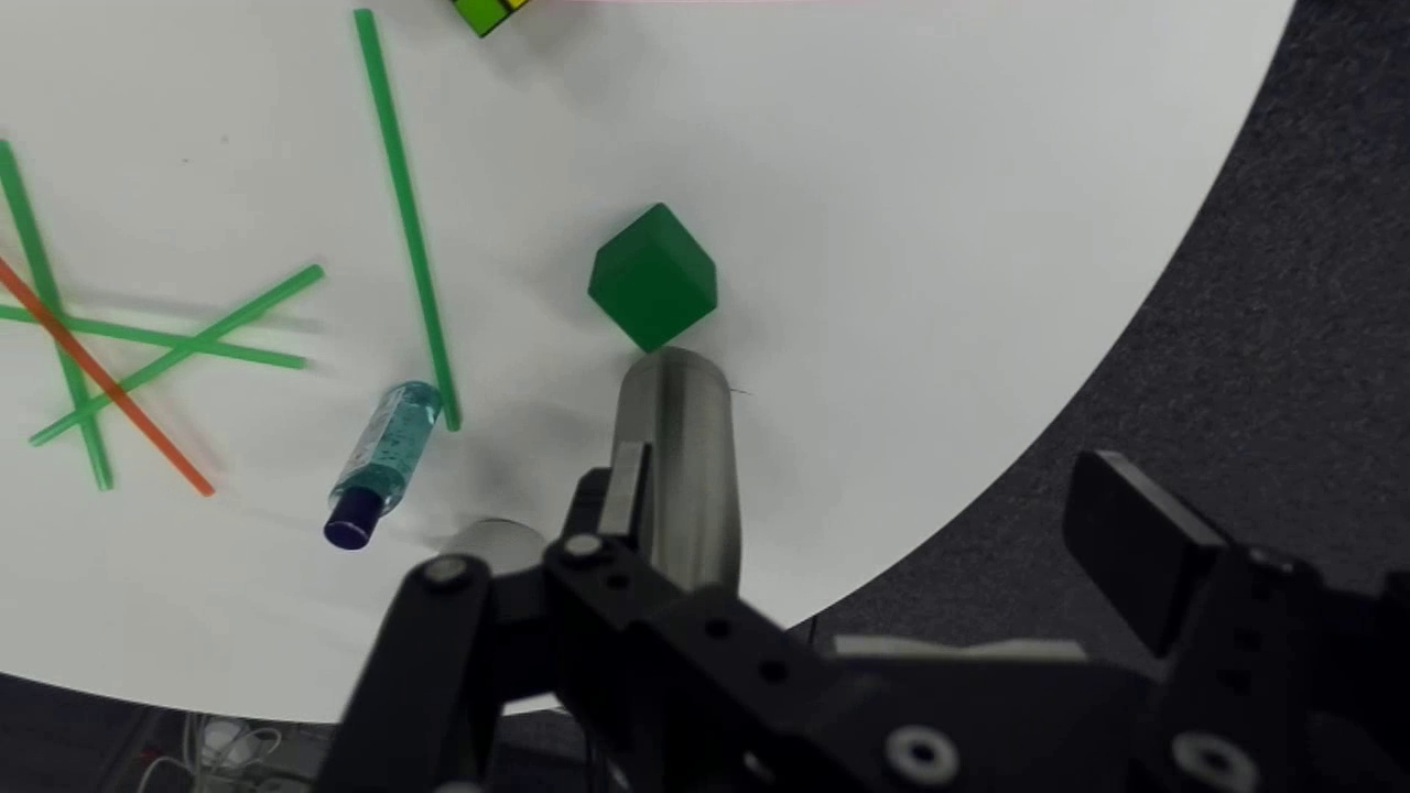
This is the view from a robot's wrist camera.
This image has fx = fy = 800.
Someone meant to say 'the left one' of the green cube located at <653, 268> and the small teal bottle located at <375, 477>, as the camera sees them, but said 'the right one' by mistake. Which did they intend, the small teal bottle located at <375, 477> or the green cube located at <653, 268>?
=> the small teal bottle
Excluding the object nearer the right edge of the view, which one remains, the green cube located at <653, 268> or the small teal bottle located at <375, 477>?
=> the small teal bottle
